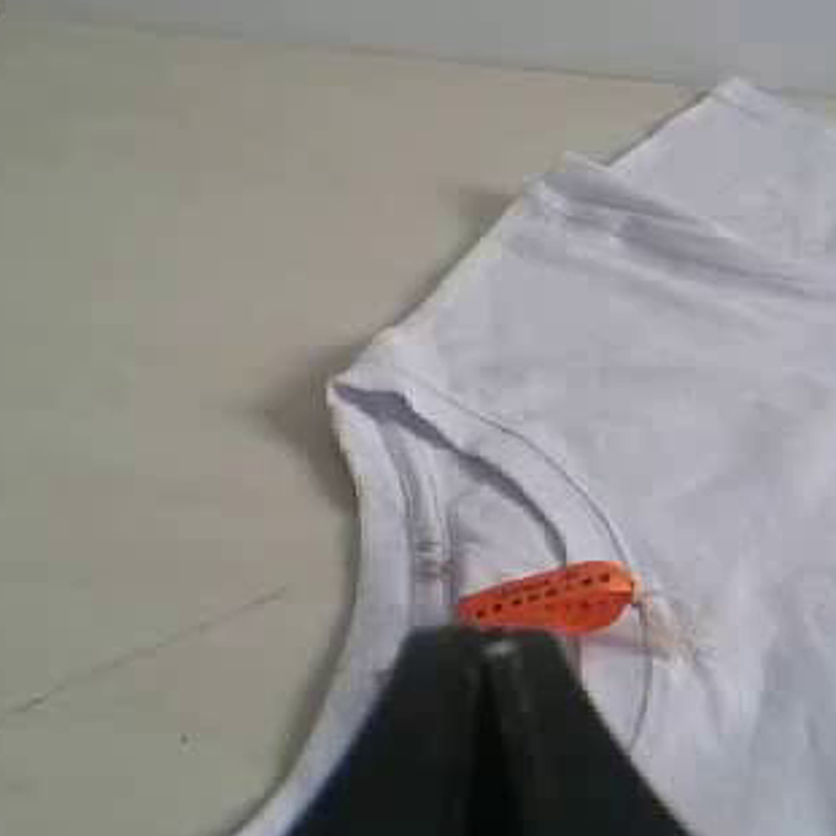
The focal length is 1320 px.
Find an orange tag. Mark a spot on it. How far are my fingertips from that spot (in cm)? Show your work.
Where the fingertips would meet: pixel (493, 725), depth: about 12.0 cm
Orange tag: pixel (573, 600), depth: about 34.8 cm
Forward = object depth - fingertip depth = 34.8 - 12.0 = 22.8 cm
Right of the fingertips: about 2.4 cm
Down from the fingertips: about 2.8 cm
Straight-line distance = sqrt(forward^2 + right^2 + down^2) = sqrt(22.8^2 + 2.4^2 + 2.8^2) = 23.1 cm
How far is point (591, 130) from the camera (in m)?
0.629
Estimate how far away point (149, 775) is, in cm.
31.3
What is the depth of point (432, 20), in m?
0.671
